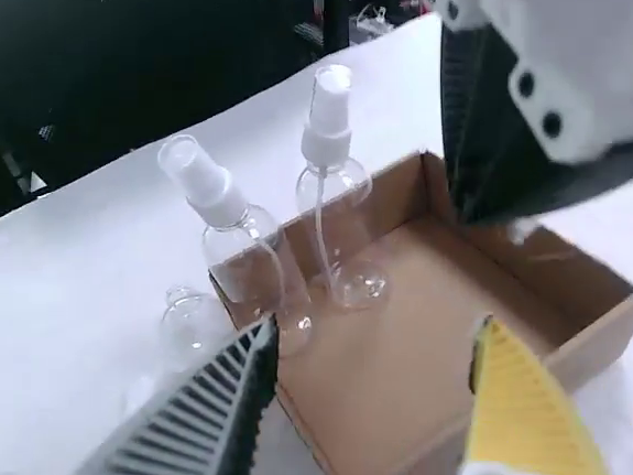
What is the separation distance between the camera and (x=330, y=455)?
23.4cm

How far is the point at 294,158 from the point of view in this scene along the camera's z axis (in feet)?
1.137

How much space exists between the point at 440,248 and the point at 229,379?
21.1 centimetres

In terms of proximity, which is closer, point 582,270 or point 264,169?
point 582,270

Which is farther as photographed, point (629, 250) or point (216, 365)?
point (629, 250)

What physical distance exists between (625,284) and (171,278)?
235 millimetres

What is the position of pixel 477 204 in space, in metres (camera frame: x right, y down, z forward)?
(0.041, -0.009, 0.129)

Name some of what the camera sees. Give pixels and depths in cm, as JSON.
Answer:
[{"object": "cardboard box", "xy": [533, 258], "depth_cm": 25.5}]

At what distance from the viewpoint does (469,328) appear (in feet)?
0.857

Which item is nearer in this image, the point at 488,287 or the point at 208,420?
the point at 208,420

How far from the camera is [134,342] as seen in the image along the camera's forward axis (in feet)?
0.918

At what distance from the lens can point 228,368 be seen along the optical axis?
0.349 ft

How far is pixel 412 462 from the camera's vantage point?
0.593 ft

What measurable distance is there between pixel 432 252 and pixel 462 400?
8.5cm

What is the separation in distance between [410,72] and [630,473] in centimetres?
28.8

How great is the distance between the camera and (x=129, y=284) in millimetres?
304

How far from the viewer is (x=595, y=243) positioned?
0.275 m

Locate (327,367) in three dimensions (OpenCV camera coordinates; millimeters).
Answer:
(6, 67, 259)
